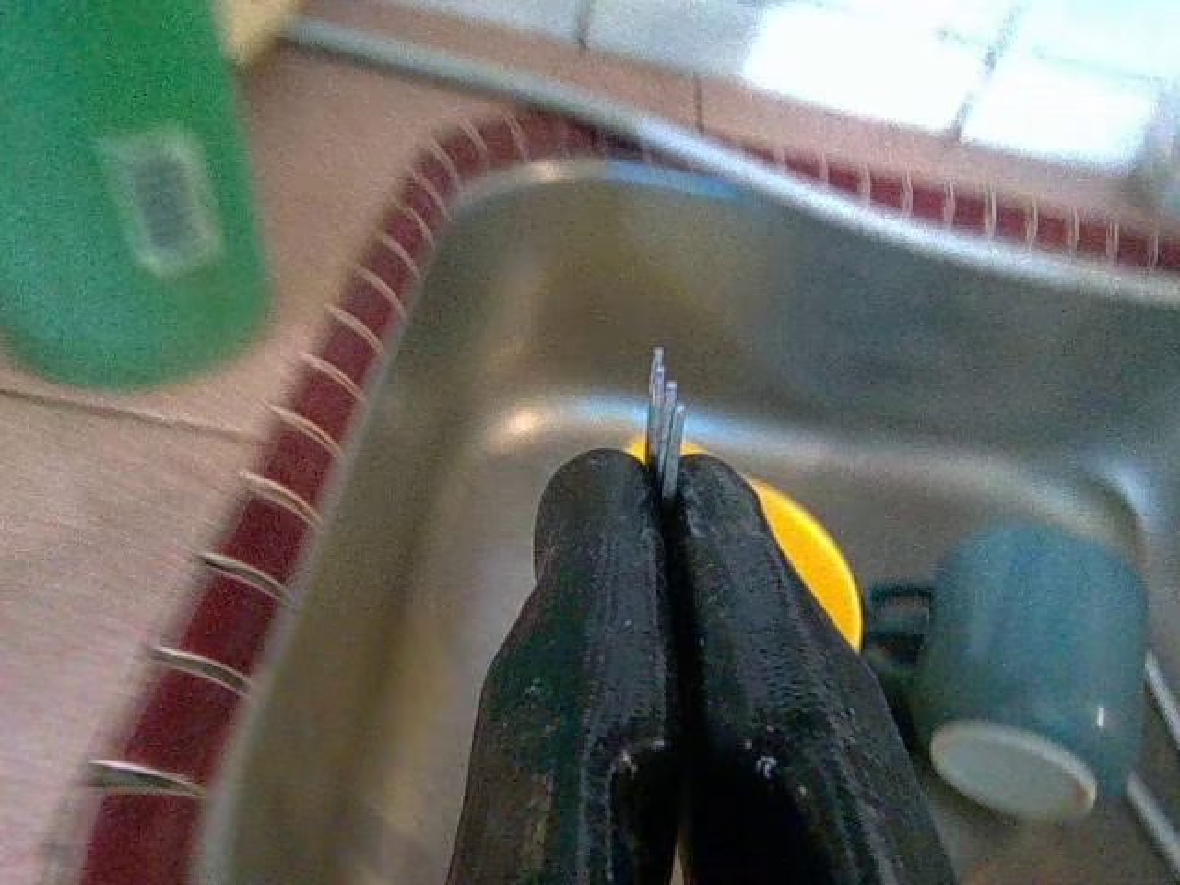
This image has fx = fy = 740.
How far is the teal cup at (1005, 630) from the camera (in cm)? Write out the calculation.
True span: about 11.5 cm
Endpoints: (997, 810), (1011, 525)
Apparent span = sqrt((1011 - 997)^2 + (810 - 525)^2) = 285 px
Distance = focal length * true span / apparent span = 740 * 11.5 / 285 = 29.9 cm
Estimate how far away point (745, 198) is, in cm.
30.6
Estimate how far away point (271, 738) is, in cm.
14.2
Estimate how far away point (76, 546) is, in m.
0.142
